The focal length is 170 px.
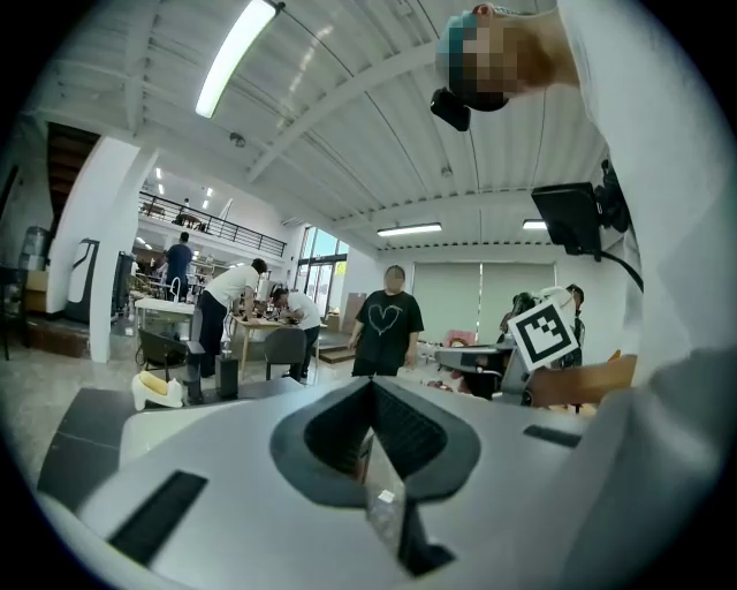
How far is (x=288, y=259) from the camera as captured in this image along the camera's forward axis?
199.69 inches

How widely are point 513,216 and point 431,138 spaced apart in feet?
6.43

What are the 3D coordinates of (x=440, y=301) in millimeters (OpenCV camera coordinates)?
(1688, 163, 3935)

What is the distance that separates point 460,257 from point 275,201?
12.622 ft

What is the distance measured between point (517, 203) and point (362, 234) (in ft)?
10.20

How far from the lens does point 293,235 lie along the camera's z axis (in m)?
4.92

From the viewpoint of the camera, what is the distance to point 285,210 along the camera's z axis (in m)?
2.65

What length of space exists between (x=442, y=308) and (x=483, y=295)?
0.96 meters

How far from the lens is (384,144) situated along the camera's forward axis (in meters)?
1.49

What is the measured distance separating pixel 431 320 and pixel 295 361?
3.23m

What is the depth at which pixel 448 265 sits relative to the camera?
3.92 metres

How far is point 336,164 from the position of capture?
1.83 m

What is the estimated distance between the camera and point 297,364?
184.8 cm

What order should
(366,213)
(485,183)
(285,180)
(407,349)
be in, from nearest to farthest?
(407,349)
(485,183)
(285,180)
(366,213)

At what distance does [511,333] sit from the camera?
17.8cm

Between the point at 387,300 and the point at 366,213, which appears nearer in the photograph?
the point at 387,300

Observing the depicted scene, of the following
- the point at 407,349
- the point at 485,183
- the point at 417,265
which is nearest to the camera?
the point at 407,349

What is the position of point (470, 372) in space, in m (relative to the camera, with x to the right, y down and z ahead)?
(0.146, 0.113, 0.218)

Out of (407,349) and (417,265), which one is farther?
(417,265)

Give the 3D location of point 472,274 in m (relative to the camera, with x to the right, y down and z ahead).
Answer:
(2.380, -0.452, 3.640)

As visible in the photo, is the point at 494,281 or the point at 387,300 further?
the point at 494,281

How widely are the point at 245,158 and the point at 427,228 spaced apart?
279.2 cm

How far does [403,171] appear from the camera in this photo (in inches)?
72.64
